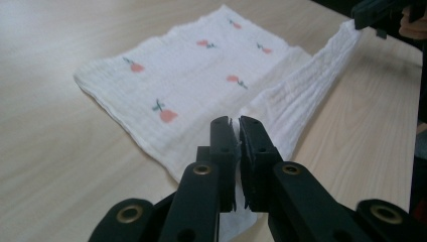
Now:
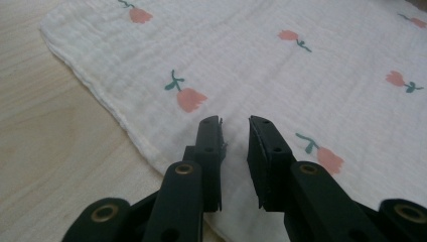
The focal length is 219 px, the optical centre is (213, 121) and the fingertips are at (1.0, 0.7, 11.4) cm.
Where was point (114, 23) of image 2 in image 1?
[121, 72]
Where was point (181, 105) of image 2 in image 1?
[162, 119]
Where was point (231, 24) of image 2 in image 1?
[195, 72]
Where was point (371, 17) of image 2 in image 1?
[289, 67]
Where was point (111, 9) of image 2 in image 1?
[119, 64]
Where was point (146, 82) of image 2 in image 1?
[141, 106]
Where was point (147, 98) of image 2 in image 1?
[141, 115]
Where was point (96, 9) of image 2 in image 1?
[110, 64]
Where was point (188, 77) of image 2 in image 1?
[167, 103]
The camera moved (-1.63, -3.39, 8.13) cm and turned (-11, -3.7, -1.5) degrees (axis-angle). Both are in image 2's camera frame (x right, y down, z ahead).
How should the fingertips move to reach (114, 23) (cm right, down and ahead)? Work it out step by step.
Same point in image 1: (121, 72)
Lens distortion: small
Corrected for the turn = (121, 72) rotated by (11, 3.7, 1.5) degrees = (134, 25)
Disparity in x = 134 − 114 = 20 px
Pixels from centre = 134 − 213 = -79 px
Depth = (focal length × move right − pixels from centre × move ahead) / disparity = (219 × (-1.63) − (-79) × 8.13) / 20 = (-356.97 − (-642.27)) / 20 = 285.3 / 20 = 14.3 cm
Right of the camera = (x − centre x) × depth / focal length = (114 − 213) × 14.3 / 219 = -6.5 cm
Down from the camera = (y − centre y) × depth / focal length = (23 − 121) × 14.3 / 219 = -6.4 cm
From the fingertips = (right, down, depth) − fingertips = (-6.5, -6.4, 14.3) − (1.0, 0.7, 11.4) = (-7.5, -7.1, 2.9) cm
Would closing now pinch that exact spot? no
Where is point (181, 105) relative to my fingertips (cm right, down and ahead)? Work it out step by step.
Same point in image 1: (162, 119)
Lens distortion: small
Corrected for the turn = (162, 119) rotated by (11, 3.7, 1.5) degrees = (176, 75)
Disparity in y = 75 − 105 = -30 px
Pixels from centre = 75 − 121 = -46 px
Depth = (focal length × move down − pixels from centre × move ahead) / disparity = (219 × (-3.39) − (-46) × 8.13) / (-30) = (-742.41 − (-373.98)) / (-30) = -368.43 / (-30) = 12.3 cm
Right of the camera = (x − centre x) × depth / focal length = (181 − 213) × 12.3 / 219 = -1.8 cm
Down from the camera = (y − centre y) × depth / focal length = (105 − 121) × 12.3 / 219 = -0.9 cm
From the fingertips = (right, down, depth) − fingertips = (-1.8, -0.9, 12.3) − (1.0, 0.7, 11.4) = (-2.8, -1.6, 0.9) cm
Would closing now pinch that exact spot? maybe
